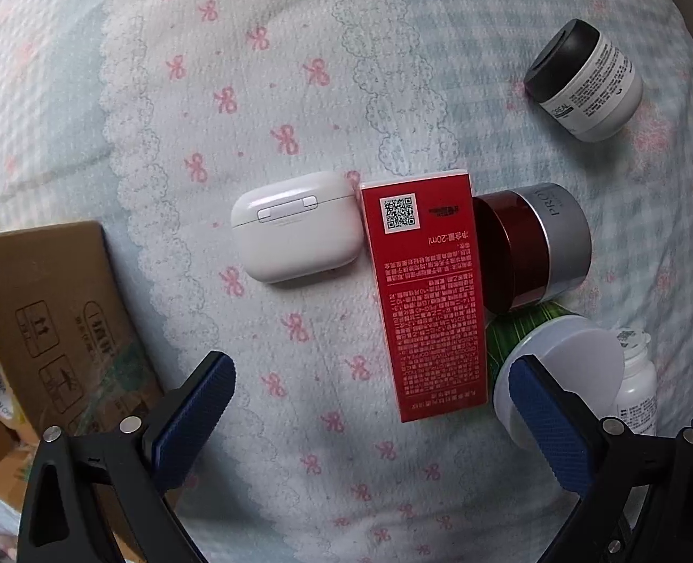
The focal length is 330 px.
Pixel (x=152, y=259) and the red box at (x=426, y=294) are 17.9 centimeters apart.
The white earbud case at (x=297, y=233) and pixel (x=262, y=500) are 23.5 centimeters apart.
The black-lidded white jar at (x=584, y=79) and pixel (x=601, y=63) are 1.6 centimeters apart.
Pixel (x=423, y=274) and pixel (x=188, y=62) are 20.2 centimeters apart.
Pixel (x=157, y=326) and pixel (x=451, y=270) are 19.9 centimeters apart.
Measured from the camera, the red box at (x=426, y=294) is 15.5 centimeters away.
